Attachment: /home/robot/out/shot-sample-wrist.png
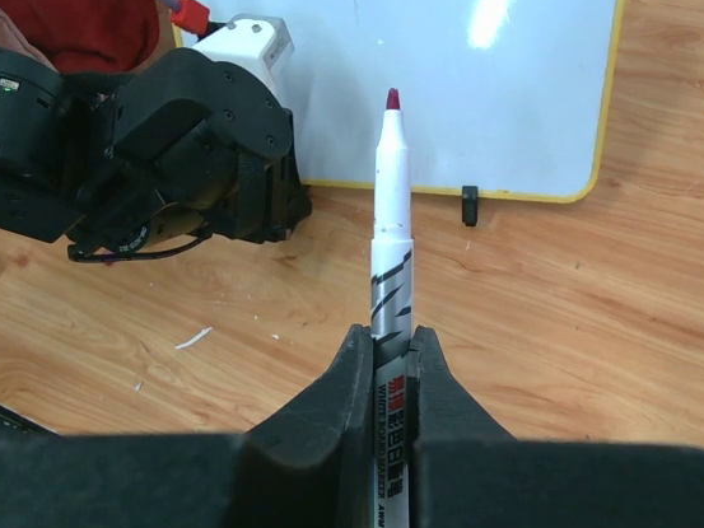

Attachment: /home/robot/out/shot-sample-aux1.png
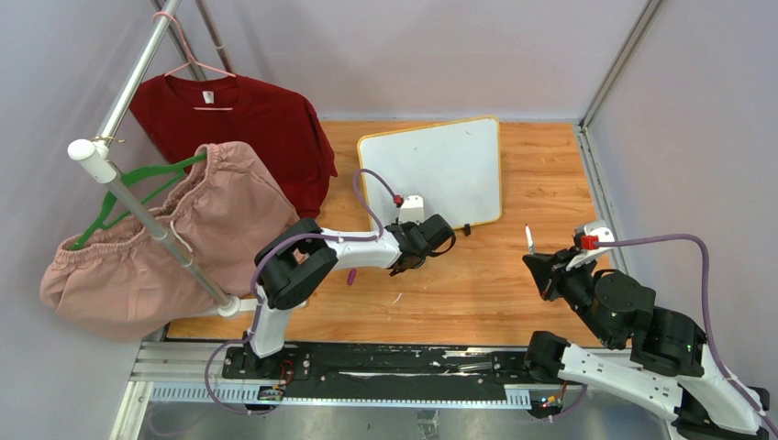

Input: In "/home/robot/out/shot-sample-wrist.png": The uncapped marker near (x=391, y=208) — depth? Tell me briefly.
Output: Roughly 123 millimeters.
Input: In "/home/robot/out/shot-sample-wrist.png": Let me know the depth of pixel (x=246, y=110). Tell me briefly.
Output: It's roughly 286 millimeters from the lens.
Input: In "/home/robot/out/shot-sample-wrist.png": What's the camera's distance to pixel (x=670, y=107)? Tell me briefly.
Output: Pixel (x=670, y=107) sits about 472 millimeters away.
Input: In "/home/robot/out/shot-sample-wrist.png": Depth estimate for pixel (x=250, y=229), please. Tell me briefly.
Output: It's roughly 374 millimeters from the lens.
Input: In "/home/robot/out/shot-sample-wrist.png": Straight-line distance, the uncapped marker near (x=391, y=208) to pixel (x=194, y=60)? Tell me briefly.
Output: Approximately 187 millimeters.
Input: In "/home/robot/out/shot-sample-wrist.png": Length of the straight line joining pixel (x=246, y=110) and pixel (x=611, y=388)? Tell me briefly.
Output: They're about 309 millimeters apart.
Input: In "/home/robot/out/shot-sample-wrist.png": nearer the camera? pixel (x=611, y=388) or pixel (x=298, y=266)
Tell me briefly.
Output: Pixel (x=611, y=388), by the look of it.
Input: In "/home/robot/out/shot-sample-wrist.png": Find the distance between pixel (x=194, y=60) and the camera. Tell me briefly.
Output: Maybe 269 millimeters.
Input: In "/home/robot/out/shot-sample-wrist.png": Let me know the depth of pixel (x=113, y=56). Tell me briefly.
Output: I'd say 587 millimeters.
